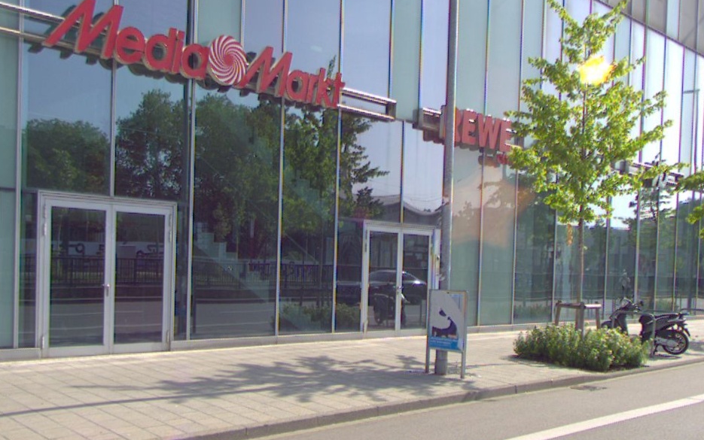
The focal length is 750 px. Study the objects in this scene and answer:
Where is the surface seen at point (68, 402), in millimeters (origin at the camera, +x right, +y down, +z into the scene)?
(-3091, 1902, 7757)

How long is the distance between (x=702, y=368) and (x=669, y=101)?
4722 millimetres

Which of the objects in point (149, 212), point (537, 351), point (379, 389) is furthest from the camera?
point (537, 351)

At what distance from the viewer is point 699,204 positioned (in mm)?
23262

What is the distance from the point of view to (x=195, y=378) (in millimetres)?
9588

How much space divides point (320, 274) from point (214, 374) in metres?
9.72

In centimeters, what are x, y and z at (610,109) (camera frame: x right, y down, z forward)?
(473, -194, 1474)

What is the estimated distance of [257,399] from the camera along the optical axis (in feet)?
27.9

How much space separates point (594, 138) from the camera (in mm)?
14445

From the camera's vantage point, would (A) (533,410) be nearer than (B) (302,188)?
Yes

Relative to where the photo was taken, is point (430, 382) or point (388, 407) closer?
point (388, 407)

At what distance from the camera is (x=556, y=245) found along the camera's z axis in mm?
21096

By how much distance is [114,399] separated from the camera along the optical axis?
8.00 metres

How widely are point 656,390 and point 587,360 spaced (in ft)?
8.99

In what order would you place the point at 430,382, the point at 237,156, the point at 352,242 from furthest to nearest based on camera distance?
the point at 352,242
the point at 237,156
the point at 430,382

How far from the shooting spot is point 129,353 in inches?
446

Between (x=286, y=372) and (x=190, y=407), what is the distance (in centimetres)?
274

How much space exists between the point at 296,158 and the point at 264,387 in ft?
34.4

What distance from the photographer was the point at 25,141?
1038 cm

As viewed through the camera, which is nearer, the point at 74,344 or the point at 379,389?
the point at 379,389

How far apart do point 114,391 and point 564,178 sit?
9.29 metres

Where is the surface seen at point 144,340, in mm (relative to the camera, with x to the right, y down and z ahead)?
(-3912, 2184, 13676)

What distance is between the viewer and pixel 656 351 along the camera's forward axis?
1592 centimetres
